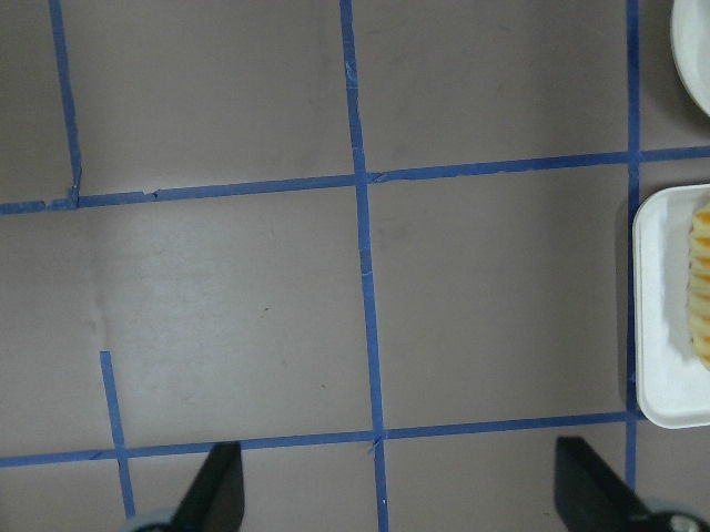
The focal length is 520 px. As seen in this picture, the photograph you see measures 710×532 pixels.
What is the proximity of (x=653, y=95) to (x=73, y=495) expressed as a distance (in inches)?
25.55

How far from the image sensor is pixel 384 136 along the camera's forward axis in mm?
447

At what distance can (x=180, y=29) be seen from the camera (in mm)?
433

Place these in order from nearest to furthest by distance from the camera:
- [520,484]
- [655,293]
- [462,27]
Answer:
[462,27] < [655,293] < [520,484]

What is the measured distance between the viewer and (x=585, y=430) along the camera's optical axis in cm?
48.7

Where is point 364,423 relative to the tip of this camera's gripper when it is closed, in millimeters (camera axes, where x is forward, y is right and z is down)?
(327, -5, 91)

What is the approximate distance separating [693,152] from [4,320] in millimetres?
635

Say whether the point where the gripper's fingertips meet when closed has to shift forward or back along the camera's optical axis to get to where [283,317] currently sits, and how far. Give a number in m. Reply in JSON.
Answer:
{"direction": "forward", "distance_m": 0.311}

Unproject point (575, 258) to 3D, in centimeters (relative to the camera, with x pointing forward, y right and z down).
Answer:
(46.2, 19.5, -0.7)

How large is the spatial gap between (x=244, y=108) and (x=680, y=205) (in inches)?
15.37

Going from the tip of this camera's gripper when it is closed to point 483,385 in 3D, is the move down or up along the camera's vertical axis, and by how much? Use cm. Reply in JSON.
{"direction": "down", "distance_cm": 5.3}

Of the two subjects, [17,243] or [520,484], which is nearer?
[17,243]

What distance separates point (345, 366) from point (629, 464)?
289 mm

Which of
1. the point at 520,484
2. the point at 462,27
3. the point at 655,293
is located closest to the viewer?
the point at 462,27

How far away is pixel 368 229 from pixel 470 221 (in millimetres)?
91

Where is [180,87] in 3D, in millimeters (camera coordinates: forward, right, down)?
(440, -151, -153)

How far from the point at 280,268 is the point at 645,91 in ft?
1.153

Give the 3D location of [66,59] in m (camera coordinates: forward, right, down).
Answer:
(0.437, -0.248, -0.176)

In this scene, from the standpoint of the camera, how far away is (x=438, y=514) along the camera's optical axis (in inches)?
19.73

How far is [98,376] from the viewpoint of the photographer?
48.0cm

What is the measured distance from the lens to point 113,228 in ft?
1.504

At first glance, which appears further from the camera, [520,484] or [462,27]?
[520,484]

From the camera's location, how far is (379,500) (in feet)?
1.637

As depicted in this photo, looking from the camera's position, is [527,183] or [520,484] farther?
[520,484]

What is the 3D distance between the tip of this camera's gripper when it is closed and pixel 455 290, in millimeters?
318

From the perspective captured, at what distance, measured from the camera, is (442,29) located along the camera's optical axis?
0.433 metres

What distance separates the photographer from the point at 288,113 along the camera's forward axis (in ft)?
1.456
